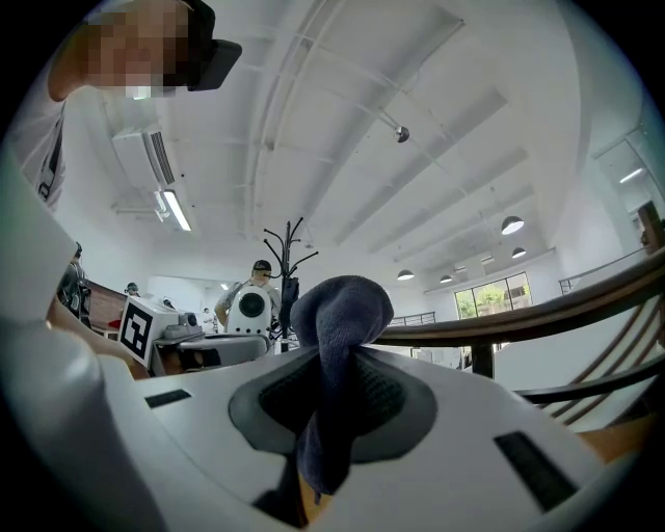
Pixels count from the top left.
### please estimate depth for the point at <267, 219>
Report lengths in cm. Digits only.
455.0

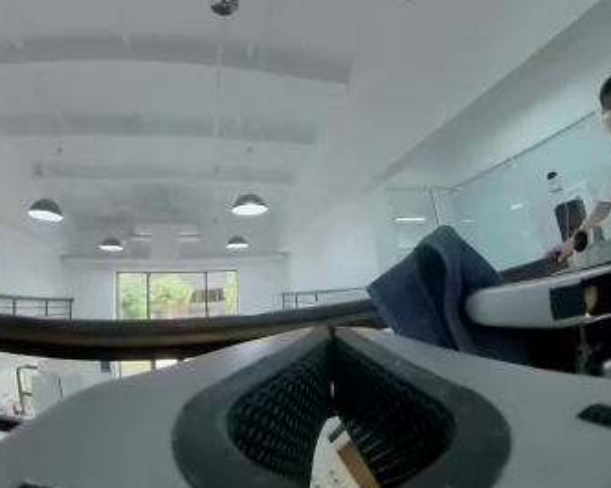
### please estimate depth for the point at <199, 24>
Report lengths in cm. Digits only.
280.3

